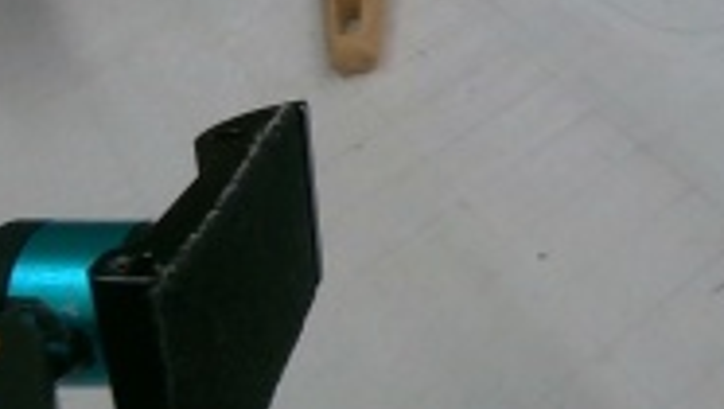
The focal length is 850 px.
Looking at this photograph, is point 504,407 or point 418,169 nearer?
point 504,407

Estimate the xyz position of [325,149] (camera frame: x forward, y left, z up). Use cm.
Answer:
(25.9, 1.0, 1.7)

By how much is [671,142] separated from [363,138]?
9.0 cm

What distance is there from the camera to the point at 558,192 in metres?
0.223

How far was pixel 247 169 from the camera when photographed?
89 mm

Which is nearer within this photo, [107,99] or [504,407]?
[504,407]

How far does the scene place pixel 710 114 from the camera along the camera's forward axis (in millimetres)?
223

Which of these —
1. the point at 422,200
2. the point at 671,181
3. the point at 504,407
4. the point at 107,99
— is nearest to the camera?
the point at 504,407

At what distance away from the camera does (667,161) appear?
218mm

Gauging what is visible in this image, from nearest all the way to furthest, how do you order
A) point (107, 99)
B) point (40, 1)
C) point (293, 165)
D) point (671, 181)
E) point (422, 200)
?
point (293, 165), point (671, 181), point (422, 200), point (107, 99), point (40, 1)

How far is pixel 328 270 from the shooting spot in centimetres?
23.1

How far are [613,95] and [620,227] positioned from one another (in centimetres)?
4.7

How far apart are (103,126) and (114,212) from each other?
0.130ft

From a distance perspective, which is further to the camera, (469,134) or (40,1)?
(40,1)

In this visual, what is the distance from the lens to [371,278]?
225mm

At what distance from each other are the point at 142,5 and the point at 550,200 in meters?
0.186

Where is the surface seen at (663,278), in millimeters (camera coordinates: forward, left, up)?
(198, -73, -18)

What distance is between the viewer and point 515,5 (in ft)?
0.898

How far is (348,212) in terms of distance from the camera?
0.241 metres

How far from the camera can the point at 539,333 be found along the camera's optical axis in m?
0.201

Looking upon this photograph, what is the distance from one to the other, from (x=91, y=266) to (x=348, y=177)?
0.575 feet

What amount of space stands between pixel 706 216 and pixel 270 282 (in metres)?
0.146

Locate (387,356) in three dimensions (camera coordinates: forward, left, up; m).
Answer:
(0.210, -0.007, -0.036)
